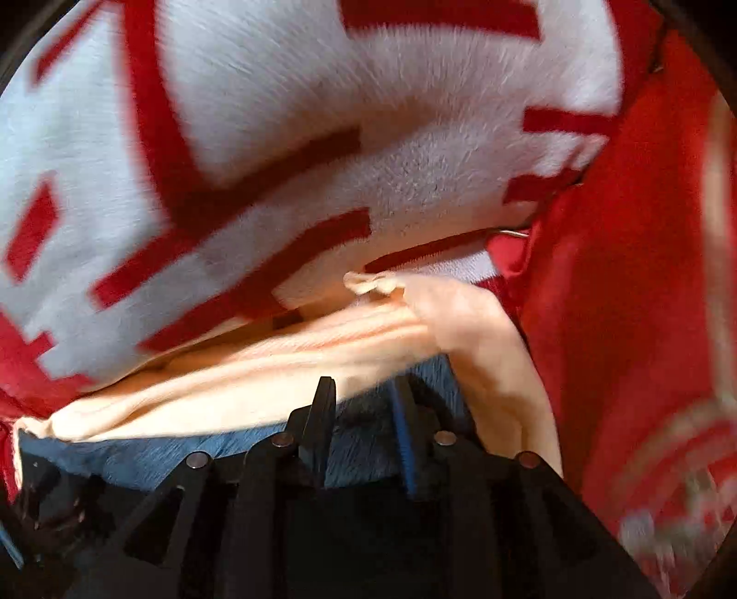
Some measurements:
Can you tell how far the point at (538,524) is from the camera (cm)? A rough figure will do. 4 cm
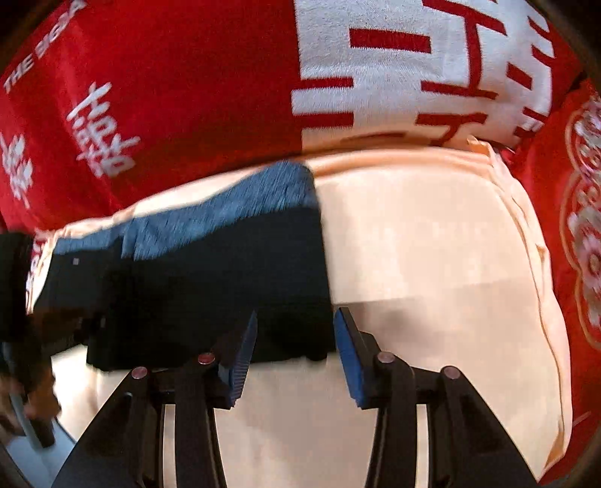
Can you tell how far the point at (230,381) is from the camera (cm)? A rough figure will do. 7 cm
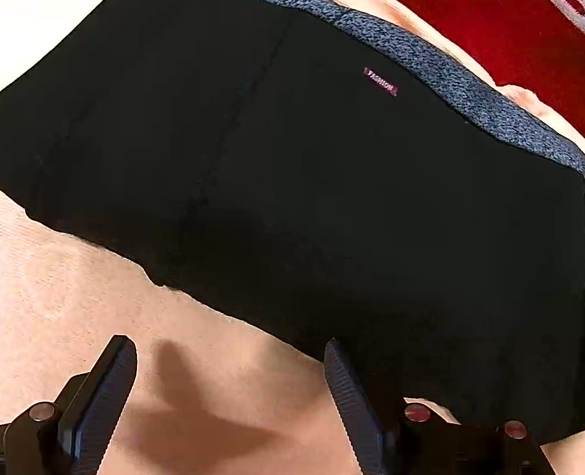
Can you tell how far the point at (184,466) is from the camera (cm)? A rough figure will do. 13 cm
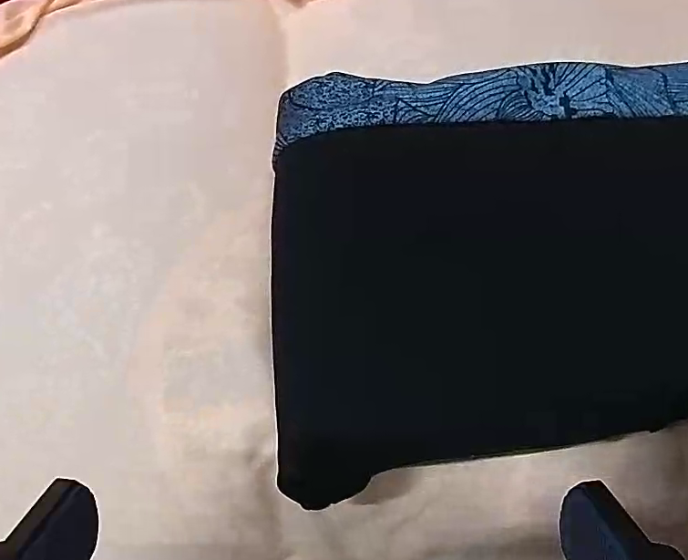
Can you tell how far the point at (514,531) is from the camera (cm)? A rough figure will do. 30 cm
